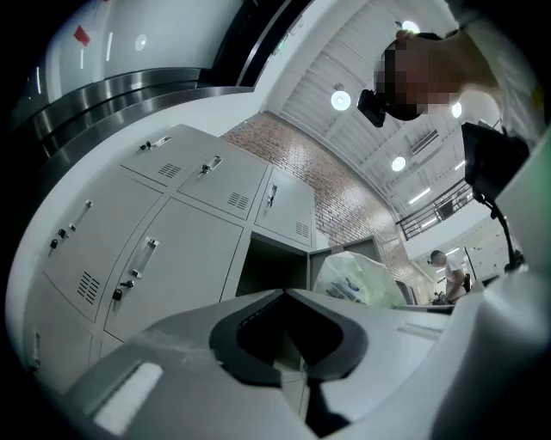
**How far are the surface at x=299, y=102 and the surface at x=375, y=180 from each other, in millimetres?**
3856 millimetres

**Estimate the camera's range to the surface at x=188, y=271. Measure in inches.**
10.9 inches

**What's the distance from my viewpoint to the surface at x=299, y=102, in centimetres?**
293.4 centimetres

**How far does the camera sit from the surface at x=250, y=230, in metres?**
0.428 metres

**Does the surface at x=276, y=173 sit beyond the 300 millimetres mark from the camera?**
yes

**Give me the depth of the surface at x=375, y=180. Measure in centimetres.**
416.8 centimetres

